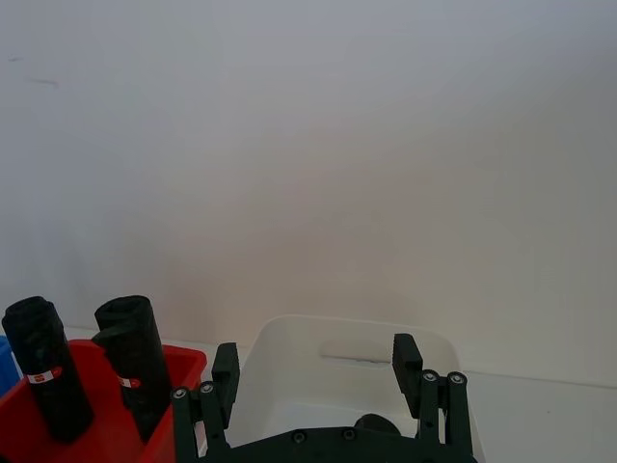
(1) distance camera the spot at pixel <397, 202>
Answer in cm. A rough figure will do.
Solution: 41
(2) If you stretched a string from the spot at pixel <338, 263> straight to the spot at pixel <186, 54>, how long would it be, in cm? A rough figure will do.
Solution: 28
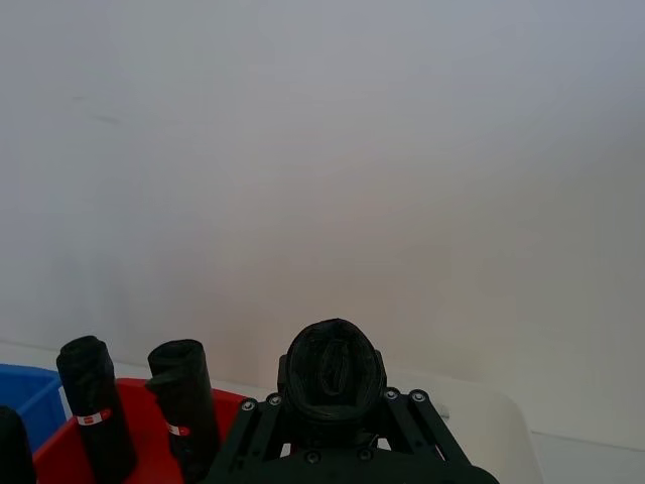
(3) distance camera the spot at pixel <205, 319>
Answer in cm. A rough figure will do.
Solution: 51
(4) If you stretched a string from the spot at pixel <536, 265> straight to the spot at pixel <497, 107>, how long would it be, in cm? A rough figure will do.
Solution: 16
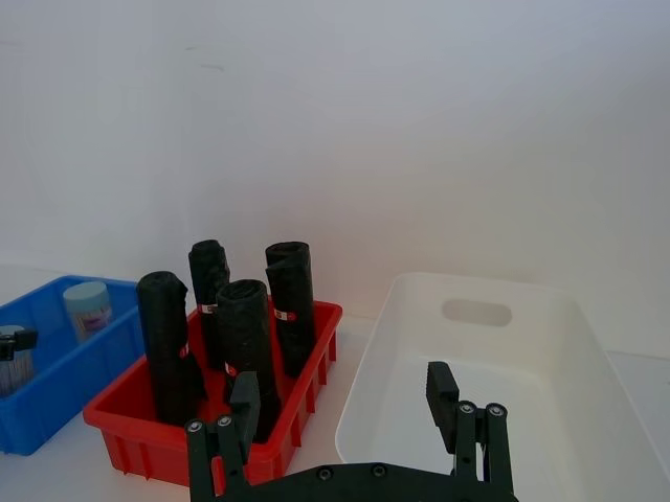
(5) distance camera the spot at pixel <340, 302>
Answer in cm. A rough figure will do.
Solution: 62
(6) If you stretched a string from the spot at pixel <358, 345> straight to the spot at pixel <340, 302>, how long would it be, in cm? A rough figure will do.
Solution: 9
